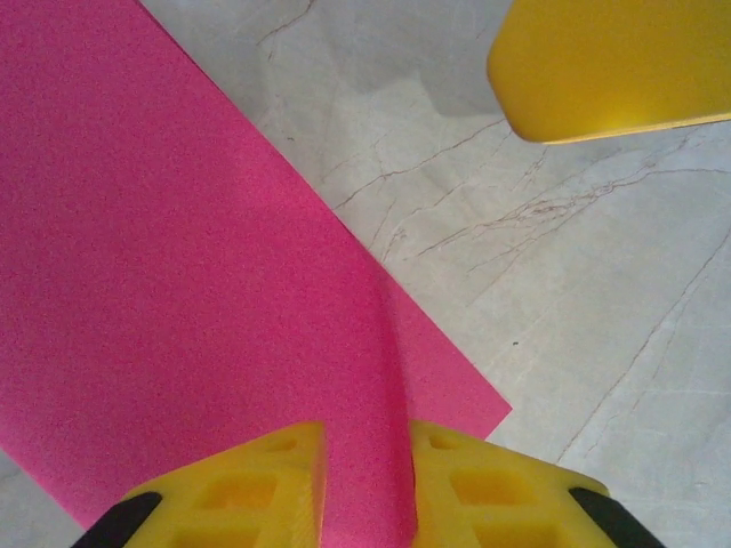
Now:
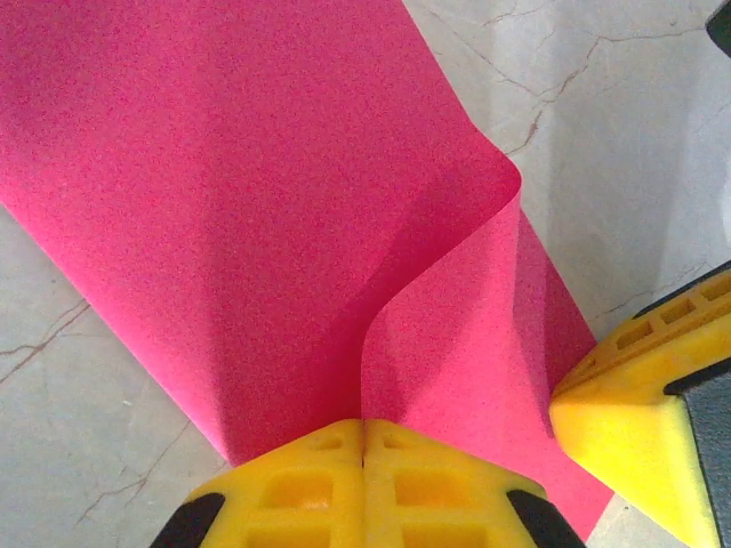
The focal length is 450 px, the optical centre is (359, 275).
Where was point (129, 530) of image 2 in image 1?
out of view
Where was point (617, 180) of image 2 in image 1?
[438, 16]
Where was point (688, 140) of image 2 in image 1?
out of view
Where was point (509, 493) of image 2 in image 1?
on the gripper
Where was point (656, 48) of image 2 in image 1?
out of view
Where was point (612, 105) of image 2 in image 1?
out of view
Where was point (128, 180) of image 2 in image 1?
out of view
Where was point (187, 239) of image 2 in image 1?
out of view
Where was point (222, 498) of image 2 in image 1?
on the gripper
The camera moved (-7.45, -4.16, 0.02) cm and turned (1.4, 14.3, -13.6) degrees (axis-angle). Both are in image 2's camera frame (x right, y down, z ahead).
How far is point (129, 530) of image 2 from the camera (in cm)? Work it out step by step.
Match in image 1: out of view, so can't triangulate
Depth by eye ≈ 7.8 cm
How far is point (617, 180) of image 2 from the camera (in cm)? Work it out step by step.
Match in image 1: (438, 16)
Lens distortion: small
With the camera's turn undone = (438, 16) rotated by (-1.4, -14.3, 13.6) degrees = (381, 49)
Disparity in x = 381 - 617 = -236 px
Pixels from centre = 381 - 359 = 22 px
Depth = (focal length × move right - pixels from centre × move ahead) / disparity = (450 × (-7.45) - 22 × 0.02) / (-236) = (-3352.5 - 0.44) / (-236) = -3352.94 / (-236) = 14.2 cm
